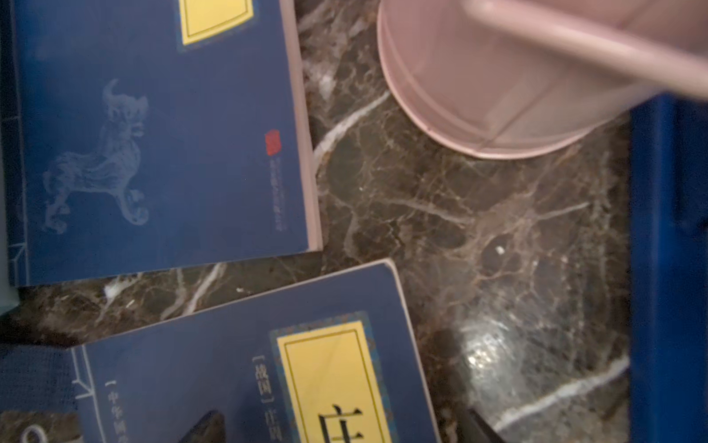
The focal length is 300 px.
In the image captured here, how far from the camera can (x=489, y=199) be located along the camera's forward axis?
112mm

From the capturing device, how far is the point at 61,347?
119 mm

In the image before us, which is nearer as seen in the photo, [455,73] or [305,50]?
[455,73]

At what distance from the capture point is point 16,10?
12.1 cm

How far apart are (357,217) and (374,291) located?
3.1cm

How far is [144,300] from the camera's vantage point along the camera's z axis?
119 millimetres

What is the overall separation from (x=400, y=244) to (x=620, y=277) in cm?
7.5

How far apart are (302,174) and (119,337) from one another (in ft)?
0.301

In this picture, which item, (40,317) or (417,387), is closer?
(417,387)

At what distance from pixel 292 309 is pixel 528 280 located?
0.083 metres

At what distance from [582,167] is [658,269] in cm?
3.7

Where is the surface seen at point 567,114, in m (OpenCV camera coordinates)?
(0.052, -0.024, 0.077)

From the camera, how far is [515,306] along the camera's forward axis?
0.357 feet

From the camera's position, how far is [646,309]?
0.102m

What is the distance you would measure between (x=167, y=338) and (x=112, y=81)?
96mm

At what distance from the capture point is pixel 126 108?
11.3cm

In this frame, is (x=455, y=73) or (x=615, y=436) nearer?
(x=455, y=73)

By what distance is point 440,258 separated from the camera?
0.366 ft

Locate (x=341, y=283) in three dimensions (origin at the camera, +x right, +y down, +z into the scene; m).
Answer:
(-0.004, 0.019, 0.096)

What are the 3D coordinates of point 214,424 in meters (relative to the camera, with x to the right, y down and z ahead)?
(-0.040, 0.054, 0.081)

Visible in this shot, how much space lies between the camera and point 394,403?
0.295 ft
